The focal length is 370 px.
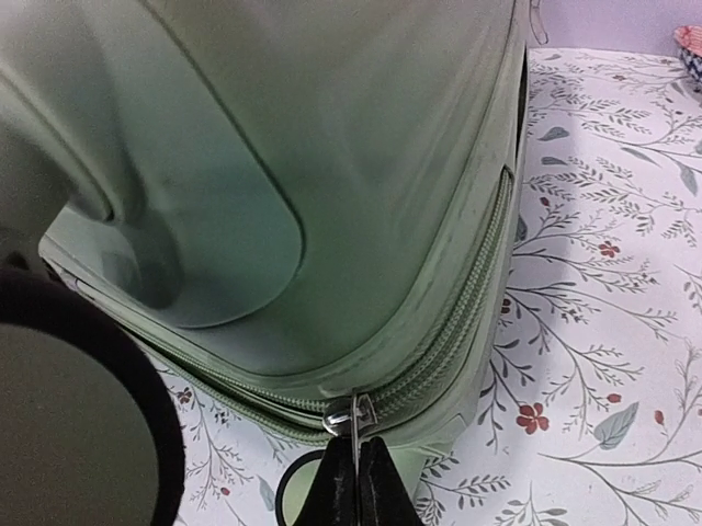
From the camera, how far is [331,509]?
2.40 inches

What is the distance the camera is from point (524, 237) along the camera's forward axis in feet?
0.812

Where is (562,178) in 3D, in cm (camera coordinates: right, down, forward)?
(16.8, -6.7, 26.4)

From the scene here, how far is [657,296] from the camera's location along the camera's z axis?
0.182 m

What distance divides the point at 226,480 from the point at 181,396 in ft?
0.292

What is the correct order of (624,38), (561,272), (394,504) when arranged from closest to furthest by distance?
1. (394,504)
2. (561,272)
3. (624,38)

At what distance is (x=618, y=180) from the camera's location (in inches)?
9.48

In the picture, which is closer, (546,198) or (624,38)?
(546,198)

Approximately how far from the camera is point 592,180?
0.824 ft

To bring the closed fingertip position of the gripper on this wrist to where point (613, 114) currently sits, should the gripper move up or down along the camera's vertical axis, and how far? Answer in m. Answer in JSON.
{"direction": "up", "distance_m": 0.194}

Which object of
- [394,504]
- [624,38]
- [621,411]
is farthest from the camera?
[624,38]

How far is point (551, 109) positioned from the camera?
31.6 centimetres

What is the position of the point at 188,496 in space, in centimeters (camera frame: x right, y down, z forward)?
(-12.1, 17.3, 21.8)

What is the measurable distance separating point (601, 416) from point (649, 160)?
218 mm

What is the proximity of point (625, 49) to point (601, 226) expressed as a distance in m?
0.310

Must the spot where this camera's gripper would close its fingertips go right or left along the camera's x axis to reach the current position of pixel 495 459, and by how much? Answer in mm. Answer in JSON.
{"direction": "right", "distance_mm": 76}

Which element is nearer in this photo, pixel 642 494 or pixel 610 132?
pixel 642 494

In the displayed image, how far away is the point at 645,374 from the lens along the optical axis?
6.37 inches

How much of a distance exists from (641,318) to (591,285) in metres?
0.040

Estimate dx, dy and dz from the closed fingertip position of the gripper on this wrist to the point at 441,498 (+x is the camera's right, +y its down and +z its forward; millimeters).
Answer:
(46, 76, 77)

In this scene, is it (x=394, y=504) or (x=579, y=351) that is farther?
(x=579, y=351)

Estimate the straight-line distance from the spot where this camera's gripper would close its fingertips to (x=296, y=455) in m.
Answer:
0.146

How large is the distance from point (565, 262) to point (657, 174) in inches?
4.97

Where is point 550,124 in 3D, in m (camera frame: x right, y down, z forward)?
(0.187, -0.130, 0.305)

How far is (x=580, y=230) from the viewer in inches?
9.15

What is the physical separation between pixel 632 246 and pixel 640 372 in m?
0.090

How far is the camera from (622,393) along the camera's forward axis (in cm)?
16.2
